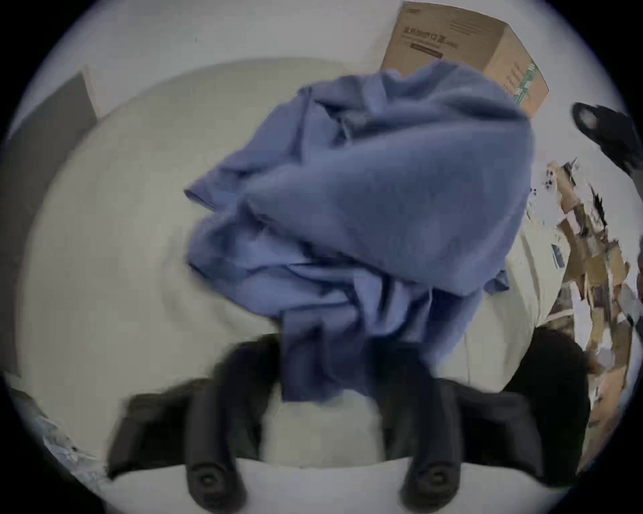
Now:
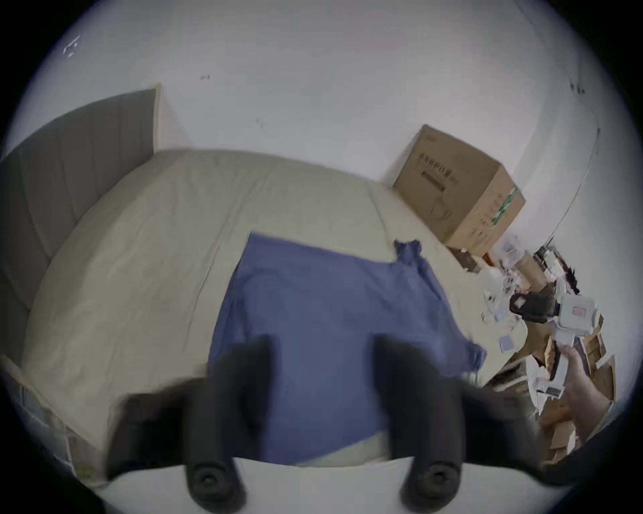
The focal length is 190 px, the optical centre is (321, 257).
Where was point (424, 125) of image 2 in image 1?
[402, 2]
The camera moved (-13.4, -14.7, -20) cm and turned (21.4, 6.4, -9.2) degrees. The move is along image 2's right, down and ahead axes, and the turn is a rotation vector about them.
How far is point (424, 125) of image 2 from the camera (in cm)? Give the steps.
In image 1: (402, 2)
Lens distortion: too large to triangulate
Depth by eye ≈ 90.2 cm
